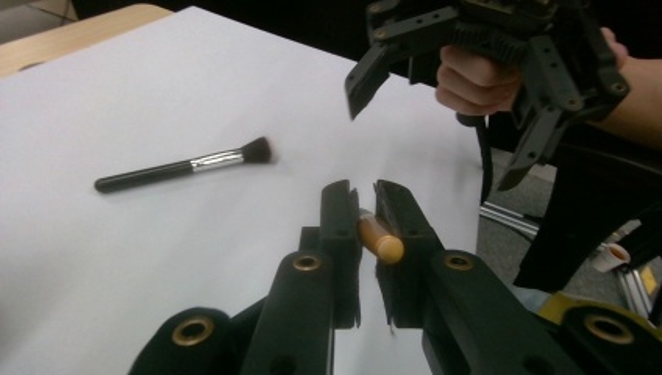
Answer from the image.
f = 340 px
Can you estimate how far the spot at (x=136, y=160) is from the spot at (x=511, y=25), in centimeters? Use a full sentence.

The spot at (x=136, y=160) lies at a distance from the spot at (x=511, y=25) of about 30cm.

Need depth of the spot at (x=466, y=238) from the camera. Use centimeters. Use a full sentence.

Measured from the camera, the spot at (x=466, y=238) is 31cm away.

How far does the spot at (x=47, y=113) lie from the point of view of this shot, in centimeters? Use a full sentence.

The range from the camera to the spot at (x=47, y=113) is 32cm.

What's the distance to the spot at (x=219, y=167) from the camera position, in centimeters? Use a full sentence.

The spot at (x=219, y=167) has a depth from the camera of 31cm.

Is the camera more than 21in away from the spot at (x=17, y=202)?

No

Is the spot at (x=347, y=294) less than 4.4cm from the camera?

No

